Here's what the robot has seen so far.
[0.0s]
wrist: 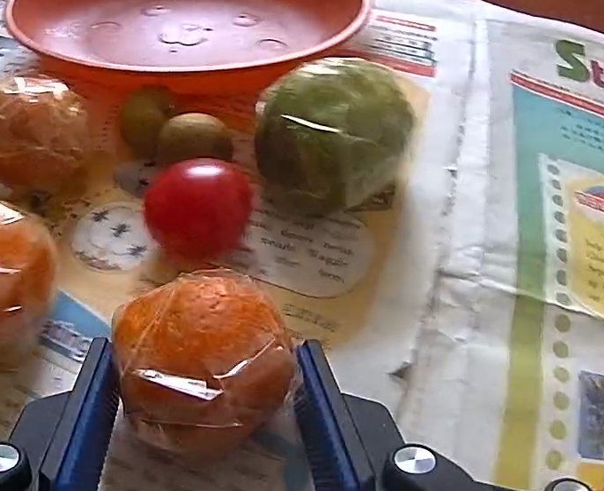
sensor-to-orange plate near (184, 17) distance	0.23m
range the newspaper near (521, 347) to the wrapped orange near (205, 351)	0.09m
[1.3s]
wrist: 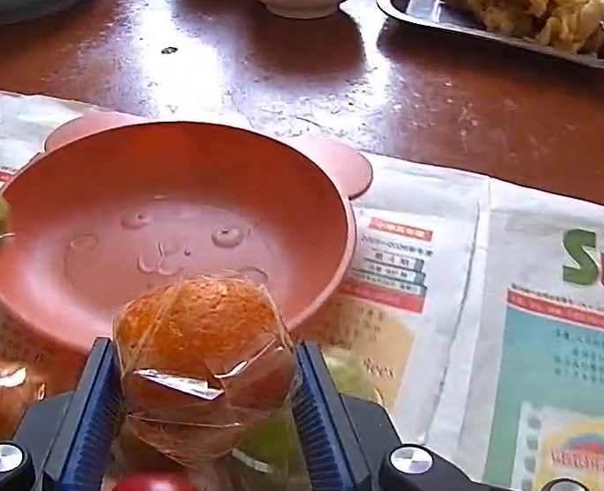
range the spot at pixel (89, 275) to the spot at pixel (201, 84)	0.17m
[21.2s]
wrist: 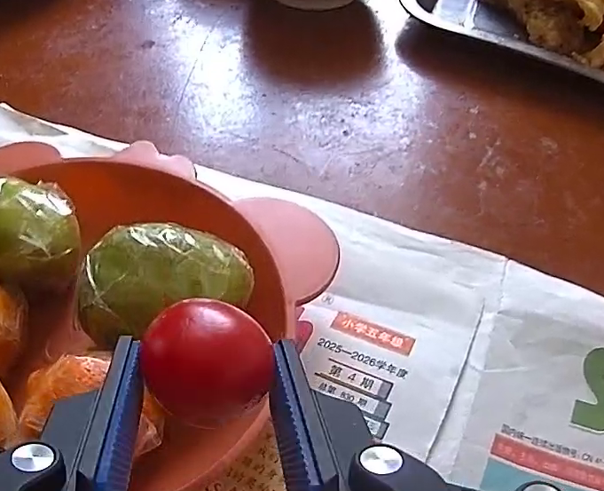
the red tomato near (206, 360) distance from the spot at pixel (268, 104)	0.19m
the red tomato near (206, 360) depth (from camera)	0.11m
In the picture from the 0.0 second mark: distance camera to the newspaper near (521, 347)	0.15m
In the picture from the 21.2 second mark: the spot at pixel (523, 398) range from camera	0.17m
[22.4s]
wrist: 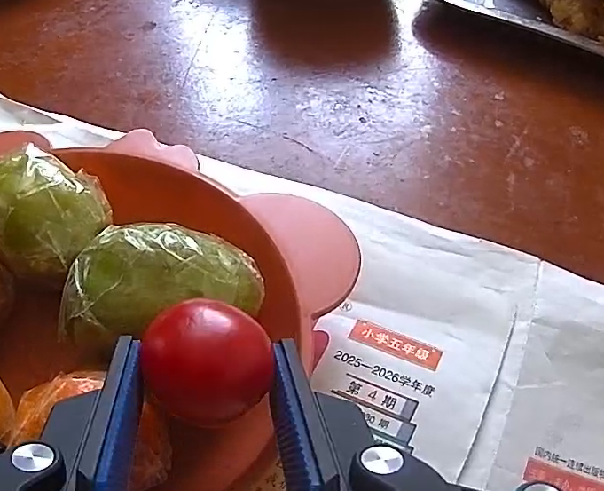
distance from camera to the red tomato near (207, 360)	0.11m
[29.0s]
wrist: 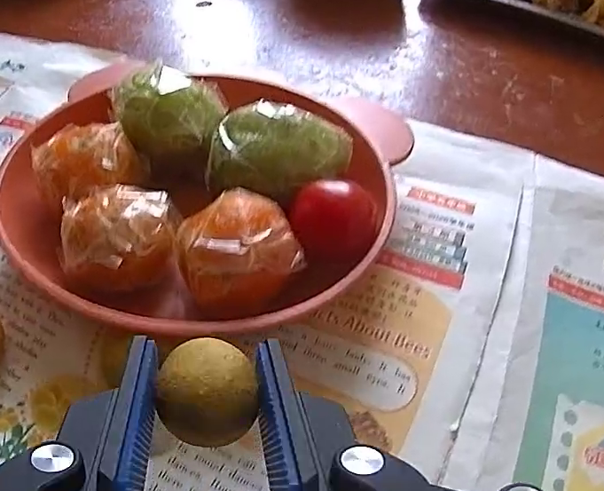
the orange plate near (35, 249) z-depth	0.18m
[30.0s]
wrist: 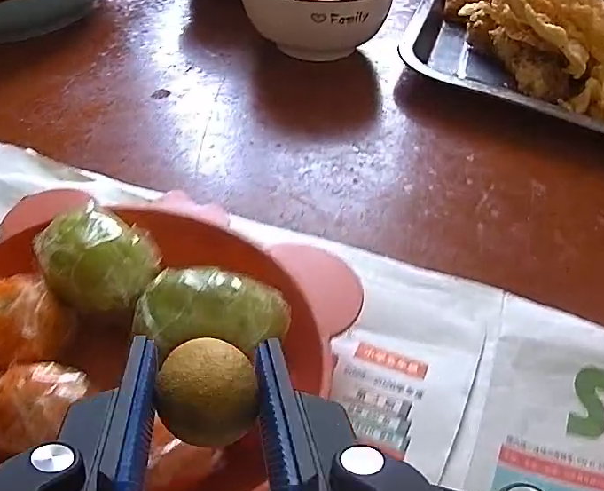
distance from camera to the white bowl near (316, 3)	0.32m
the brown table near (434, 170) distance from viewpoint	0.30m
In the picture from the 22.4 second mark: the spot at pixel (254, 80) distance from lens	0.26m
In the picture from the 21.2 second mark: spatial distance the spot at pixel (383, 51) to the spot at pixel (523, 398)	0.22m
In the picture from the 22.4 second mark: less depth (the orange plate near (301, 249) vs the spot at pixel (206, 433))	The spot at pixel (206, 433)
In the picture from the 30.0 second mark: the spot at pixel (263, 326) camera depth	0.18m
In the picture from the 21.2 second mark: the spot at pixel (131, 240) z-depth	0.16m
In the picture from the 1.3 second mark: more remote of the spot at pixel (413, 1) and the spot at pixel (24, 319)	The spot at pixel (413, 1)
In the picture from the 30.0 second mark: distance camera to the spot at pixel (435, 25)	0.42m
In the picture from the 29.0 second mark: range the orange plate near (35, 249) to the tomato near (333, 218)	0.11m
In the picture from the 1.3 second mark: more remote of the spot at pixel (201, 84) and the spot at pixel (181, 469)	The spot at pixel (201, 84)
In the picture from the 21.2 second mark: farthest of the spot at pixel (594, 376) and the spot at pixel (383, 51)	The spot at pixel (383, 51)
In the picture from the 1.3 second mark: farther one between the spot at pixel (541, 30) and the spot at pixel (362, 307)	The spot at pixel (541, 30)
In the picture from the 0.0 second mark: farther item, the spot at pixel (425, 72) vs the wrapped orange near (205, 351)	The spot at pixel (425, 72)
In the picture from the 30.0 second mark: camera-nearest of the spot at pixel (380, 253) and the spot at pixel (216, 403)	The spot at pixel (216, 403)
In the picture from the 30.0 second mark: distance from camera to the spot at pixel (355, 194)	0.28m
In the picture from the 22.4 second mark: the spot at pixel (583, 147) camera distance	0.23m
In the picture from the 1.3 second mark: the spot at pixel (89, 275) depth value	0.22m
